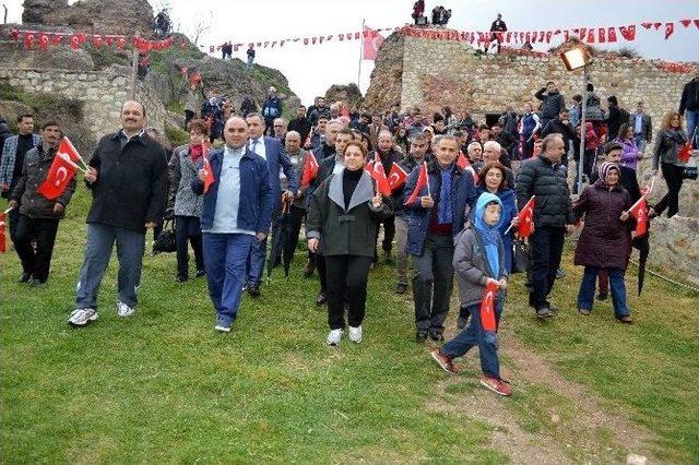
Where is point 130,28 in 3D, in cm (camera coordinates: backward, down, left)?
(-3331, -1080, 1161)

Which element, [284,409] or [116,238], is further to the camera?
[116,238]

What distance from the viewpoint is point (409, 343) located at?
6.04 m

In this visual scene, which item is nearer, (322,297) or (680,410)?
(680,410)

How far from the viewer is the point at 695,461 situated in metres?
4.34

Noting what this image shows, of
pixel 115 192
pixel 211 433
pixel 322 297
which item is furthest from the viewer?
pixel 322 297

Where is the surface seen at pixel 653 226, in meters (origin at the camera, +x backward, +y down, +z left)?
(-10.55, -0.10, -5.11)

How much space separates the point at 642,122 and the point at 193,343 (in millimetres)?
12977

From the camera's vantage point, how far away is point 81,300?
564cm

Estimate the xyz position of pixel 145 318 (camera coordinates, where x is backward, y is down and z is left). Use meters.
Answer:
(-6.04, 0.82, 1.96)

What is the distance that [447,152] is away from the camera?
234 inches

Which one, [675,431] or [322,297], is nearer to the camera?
[675,431]

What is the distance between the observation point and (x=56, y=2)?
3036 cm

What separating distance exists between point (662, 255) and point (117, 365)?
28.8 ft

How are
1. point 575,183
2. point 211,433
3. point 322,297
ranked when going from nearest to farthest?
point 211,433
point 322,297
point 575,183

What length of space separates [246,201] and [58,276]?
312 centimetres

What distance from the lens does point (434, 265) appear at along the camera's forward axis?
6.07 metres

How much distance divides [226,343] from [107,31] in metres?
31.4

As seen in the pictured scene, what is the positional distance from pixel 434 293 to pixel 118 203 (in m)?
3.07

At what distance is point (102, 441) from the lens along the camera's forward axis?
12.5 feet

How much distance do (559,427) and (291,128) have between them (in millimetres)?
9429

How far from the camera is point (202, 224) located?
5.89m

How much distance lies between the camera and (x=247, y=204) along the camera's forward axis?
230 inches
